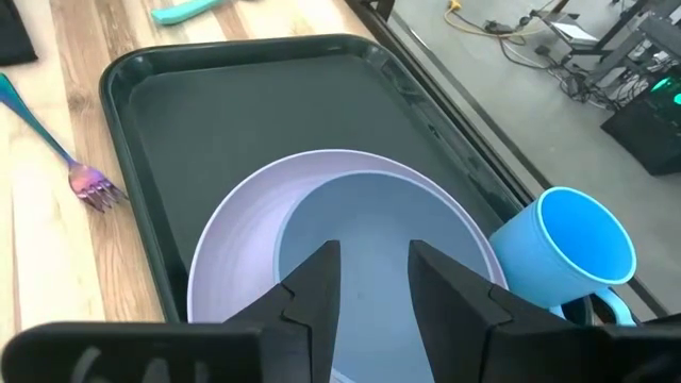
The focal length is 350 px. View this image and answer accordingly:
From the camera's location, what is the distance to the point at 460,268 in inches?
3.31

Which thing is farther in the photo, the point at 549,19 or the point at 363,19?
the point at 549,19

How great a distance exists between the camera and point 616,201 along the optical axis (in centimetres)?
202.0

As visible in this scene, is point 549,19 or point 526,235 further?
point 549,19

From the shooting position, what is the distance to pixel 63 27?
0.38 metres

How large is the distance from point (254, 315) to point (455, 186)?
0.37 m

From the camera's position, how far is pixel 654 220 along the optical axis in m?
2.01

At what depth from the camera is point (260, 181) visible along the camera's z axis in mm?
294

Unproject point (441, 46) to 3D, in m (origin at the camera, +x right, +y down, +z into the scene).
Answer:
(0.736, -1.094, 2.565)

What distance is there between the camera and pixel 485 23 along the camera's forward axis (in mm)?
2986

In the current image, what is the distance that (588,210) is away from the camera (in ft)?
1.01

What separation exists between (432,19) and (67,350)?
318.0 cm

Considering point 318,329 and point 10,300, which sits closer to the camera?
point 318,329

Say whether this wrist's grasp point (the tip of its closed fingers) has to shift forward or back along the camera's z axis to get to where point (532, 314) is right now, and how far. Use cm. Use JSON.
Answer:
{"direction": "back", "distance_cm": 4.7}

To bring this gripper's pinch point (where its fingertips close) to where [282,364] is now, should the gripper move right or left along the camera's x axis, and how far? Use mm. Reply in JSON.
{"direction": "left", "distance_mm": 18}

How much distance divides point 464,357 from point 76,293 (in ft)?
0.91

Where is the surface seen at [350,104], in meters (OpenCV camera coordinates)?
(0.010, -0.110, 0.433)

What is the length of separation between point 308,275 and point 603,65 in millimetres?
3600

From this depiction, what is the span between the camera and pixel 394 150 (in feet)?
1.34

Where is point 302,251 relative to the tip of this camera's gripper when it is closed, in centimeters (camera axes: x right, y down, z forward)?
(-4.0, 2.6, 15.1)

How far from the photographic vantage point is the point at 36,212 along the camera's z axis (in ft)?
0.87

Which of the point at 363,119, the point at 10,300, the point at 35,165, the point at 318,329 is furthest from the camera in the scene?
the point at 363,119

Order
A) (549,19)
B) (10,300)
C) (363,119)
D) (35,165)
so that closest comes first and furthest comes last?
(10,300)
(35,165)
(363,119)
(549,19)

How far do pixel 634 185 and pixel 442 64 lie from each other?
1.46 meters

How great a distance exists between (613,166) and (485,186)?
2.43 meters

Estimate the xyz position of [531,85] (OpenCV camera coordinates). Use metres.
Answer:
(1.417, -0.804, 2.570)

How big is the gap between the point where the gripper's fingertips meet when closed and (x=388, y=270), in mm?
198
